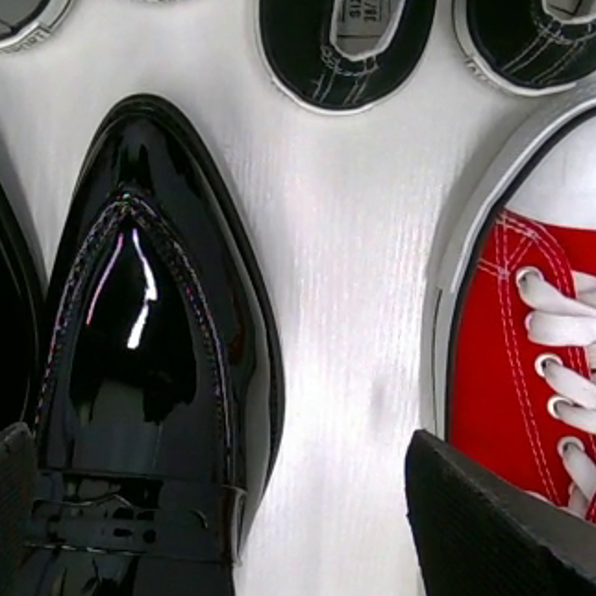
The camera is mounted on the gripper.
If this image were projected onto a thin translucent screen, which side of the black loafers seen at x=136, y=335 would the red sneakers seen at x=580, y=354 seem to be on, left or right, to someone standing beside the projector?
right
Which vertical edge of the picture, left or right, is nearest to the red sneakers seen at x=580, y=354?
right
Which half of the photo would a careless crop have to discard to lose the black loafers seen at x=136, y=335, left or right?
left
